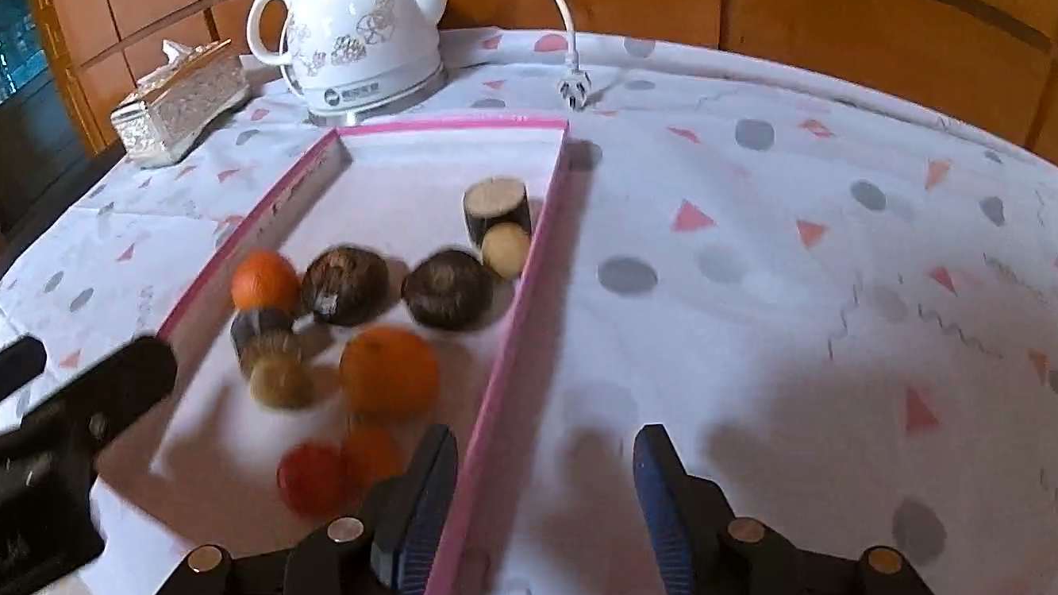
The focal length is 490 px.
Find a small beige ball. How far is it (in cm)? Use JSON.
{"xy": [504, 247], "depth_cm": 23.6}
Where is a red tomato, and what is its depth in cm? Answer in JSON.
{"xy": [314, 484], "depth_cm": 15.3}
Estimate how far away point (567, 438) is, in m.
0.19
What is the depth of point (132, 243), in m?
0.33
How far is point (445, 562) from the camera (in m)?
0.14
